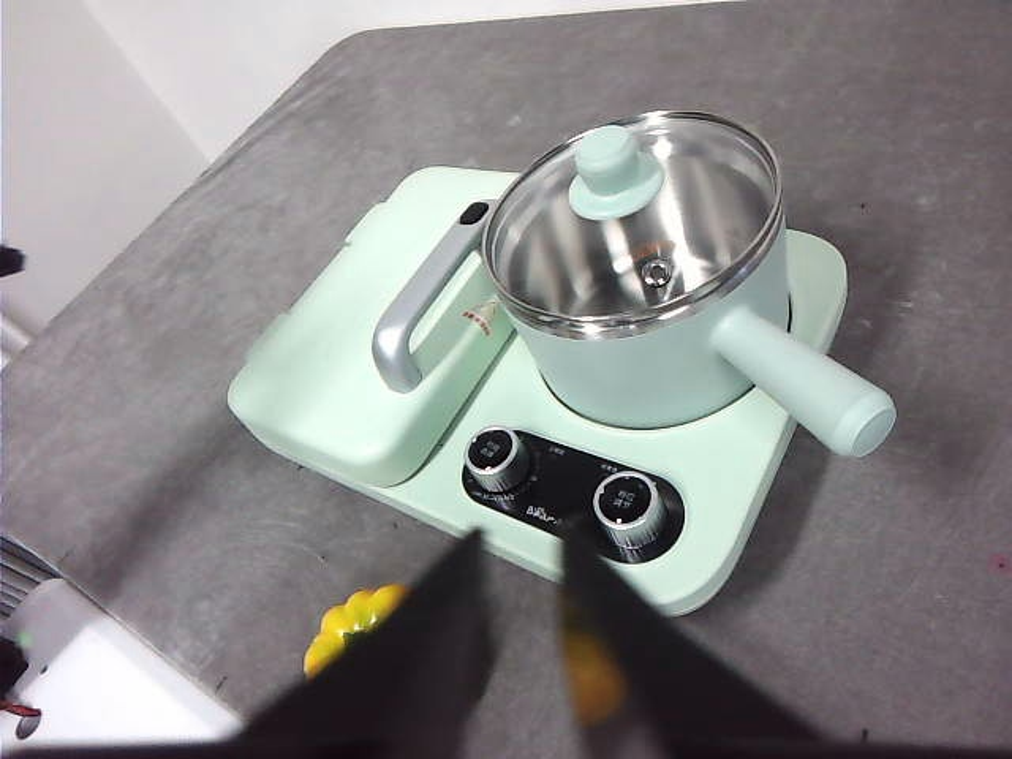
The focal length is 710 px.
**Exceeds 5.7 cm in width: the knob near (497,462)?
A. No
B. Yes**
A

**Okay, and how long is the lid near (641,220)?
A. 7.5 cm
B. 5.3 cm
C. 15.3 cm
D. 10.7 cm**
C

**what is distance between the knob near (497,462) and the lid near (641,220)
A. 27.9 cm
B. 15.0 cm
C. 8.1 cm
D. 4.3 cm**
B

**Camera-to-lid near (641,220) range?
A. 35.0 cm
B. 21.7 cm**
A

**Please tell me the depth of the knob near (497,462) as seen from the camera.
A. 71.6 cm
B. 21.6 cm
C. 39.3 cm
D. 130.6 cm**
C

